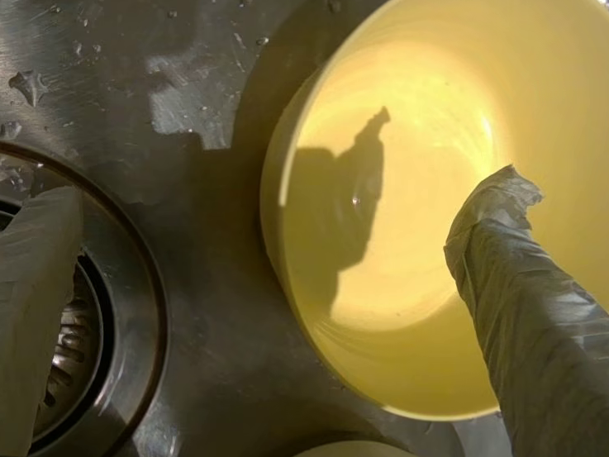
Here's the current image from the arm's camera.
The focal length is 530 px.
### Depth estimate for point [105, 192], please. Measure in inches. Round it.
6 inches

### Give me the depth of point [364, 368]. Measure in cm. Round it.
17 centimeters

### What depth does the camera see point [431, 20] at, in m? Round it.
0.17 meters

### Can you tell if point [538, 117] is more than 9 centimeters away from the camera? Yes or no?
yes

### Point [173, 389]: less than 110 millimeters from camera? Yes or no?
no

